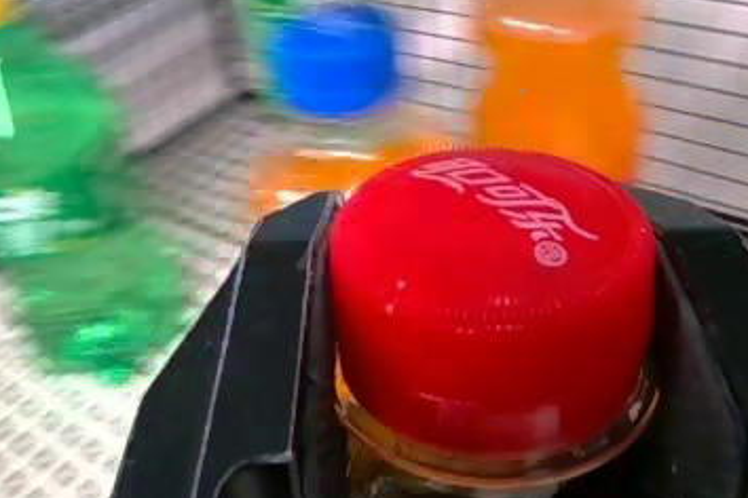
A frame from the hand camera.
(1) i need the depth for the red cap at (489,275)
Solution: 7.1 cm
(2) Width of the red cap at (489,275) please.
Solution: 2.8 cm
